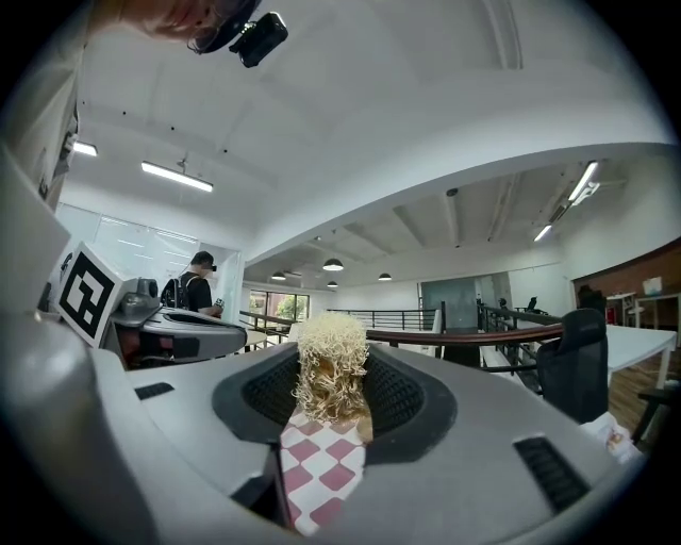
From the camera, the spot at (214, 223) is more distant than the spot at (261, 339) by 1.20 metres.
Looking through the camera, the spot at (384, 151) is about 1.46 metres away.
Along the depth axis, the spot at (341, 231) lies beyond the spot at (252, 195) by 1.75 metres.
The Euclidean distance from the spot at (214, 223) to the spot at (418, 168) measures 3.86 metres.
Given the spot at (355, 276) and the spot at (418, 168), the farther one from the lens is the spot at (355, 276).
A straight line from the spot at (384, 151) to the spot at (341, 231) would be 3.61 metres long.
